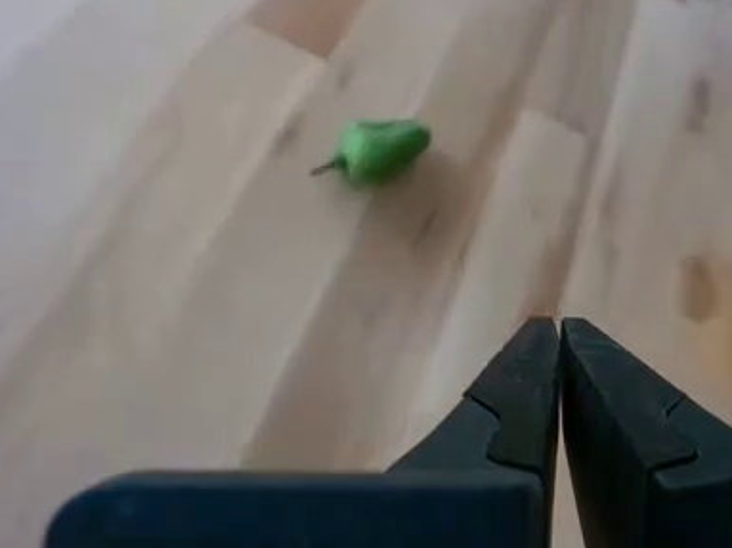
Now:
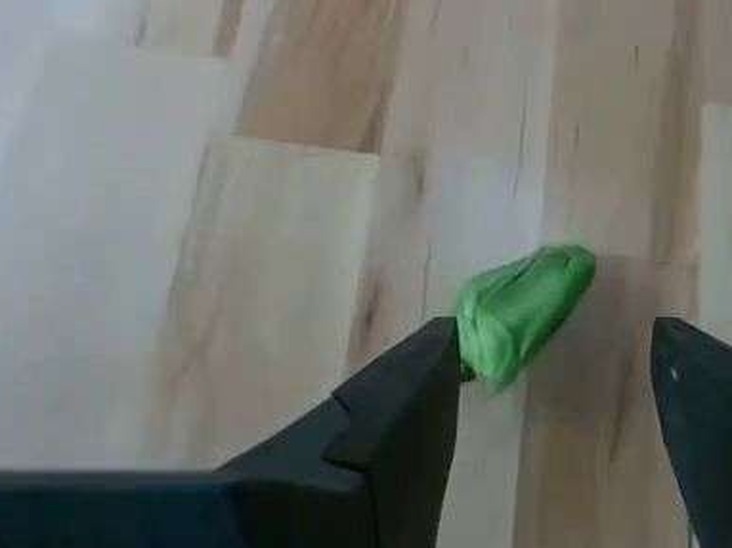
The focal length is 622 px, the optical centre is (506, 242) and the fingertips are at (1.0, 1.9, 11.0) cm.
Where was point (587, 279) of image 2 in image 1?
[428, 142]
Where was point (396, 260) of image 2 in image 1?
[316, 113]
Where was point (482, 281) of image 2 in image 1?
[366, 120]
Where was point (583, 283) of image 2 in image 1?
[422, 140]
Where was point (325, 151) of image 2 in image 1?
[294, 48]
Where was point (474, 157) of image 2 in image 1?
[382, 81]
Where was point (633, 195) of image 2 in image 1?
[468, 132]
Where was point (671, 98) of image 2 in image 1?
[505, 99]
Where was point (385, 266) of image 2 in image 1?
[308, 113]
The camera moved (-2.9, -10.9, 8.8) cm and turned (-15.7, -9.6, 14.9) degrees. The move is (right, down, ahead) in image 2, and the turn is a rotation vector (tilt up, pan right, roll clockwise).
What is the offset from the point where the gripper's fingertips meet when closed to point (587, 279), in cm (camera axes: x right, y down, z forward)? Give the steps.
Match in image 1: (428, 142)
Lens distortion: small
Without the rotation = (428, 142) rotated by (15.7, 9.6, -14.9) degrees = (482, -30)
Disparity in y = -30 − 279 = -309 px
Pixels from centre = -30 − 242 = -272 px
Depth = (focal length × move down − pixels from centre × move ahead) / disparity = (622 × (-10.9) − (-272) × 8.8) / (-309) = (-6779.8 − (-2393.6)) / (-309) = -4386.2 / (-309) = 14.2 cm
Right of the camera = (x − centre x) × depth / focal length = (587 − 506) × 14.2 / 622 = 1.8 cm
Down from the camera = (y − centre y) × depth / focal length = (279 − 242) × 14.2 / 622 = 0.8 cm
From the fingertips = (right, down, depth) − fingertips = (1.8, 0.8, 14.2) − (1.0, 1.9, 11.0) = (0.8, -1.1, 3.2) cm
Between the fingers? no
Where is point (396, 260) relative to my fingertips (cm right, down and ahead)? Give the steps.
Match in image 1: (316, 113)
Lens distortion: small
Without the rotation = (316, 113) rotated by (15.7, 9.6, -14.9) degrees = (363, -24)
Disparity in y = -24 − 260 = -284 px
Pixels from centre = -24 − 242 = -266 px
Depth = (focal length × move down − pixels from centre × move ahead) / disparity = (622 × (-10.9) − (-266) × 8.8) / (-284) = (-6779.8 − (-2340.8)) / (-284) = -4439 / (-284) = 15.6 cm
Right of the camera = (x − centre x) × depth / focal length = (396 − 506) × 15.6 / 622 = -2.8 cm
Down from the camera = (y − centre y) × depth / focal length = (260 − 242) × 15.6 / 622 = 0.5 cm
From the fingertips = (right, down, depth) − fingertips = (-2.8, 0.5, 15.6) − (1.0, 1.9, 11.0) = (-3.8, -1.4, 4.6) cm
Between the fingers? no
